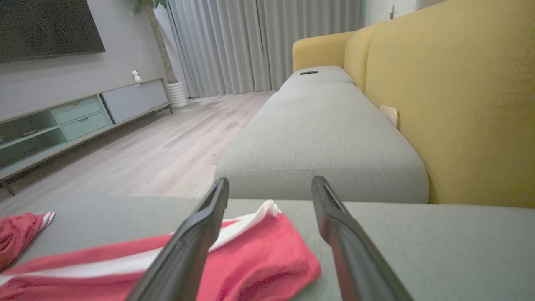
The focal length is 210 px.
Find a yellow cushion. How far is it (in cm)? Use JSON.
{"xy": [450, 72], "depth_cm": 42.1}
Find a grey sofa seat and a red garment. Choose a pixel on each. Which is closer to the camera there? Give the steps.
Grey sofa seat: pixel (320, 133), depth ≈ 60.8 cm
Red garment: pixel (262, 264), depth ≈ 20.5 cm
Compare the depths: 20.5 < 60.8
Closer to the camera: red garment
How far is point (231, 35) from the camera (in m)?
3.233
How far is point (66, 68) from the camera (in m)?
1.921
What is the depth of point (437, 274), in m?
0.204
